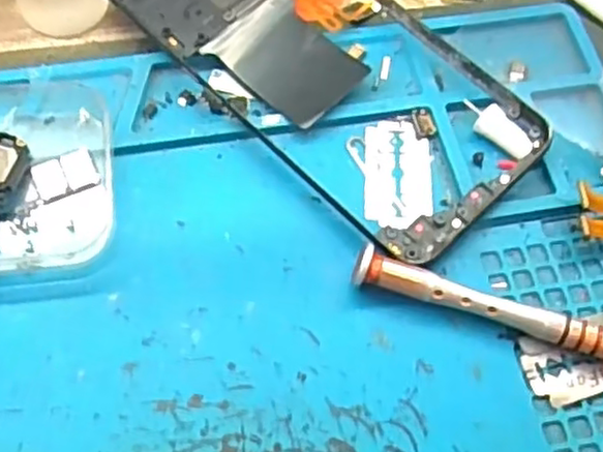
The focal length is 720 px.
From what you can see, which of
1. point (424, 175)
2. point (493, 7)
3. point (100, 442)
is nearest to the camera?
point (100, 442)

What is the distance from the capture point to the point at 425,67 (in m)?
0.271

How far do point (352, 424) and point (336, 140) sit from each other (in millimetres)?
100

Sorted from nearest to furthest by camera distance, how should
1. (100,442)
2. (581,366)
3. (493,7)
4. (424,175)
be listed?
(100,442)
(581,366)
(424,175)
(493,7)

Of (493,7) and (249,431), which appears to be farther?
(493,7)

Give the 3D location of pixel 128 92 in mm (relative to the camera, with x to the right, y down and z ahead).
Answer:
(-62, -48, 255)

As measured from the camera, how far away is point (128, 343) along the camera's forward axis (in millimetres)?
215

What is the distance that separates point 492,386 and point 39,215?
0.151m

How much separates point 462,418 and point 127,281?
109 millimetres

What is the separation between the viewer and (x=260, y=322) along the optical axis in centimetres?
22.2

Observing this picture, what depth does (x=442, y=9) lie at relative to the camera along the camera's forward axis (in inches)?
11.39

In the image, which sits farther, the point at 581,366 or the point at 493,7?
the point at 493,7

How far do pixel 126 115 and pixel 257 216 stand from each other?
59mm

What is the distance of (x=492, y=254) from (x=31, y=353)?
148mm

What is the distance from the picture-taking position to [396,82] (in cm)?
26.8

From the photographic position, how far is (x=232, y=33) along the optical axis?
0.264m

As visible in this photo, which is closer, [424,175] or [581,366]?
[581,366]

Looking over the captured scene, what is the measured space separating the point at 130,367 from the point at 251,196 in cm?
7.0

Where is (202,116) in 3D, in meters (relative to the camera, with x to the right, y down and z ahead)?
(-0.036, -0.039, 0.258)

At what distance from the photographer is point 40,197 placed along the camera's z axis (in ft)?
0.762

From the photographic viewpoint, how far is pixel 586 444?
8.33 inches

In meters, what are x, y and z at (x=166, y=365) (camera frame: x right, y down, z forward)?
(-0.040, 0.041, 0.213)

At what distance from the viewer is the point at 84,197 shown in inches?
9.19
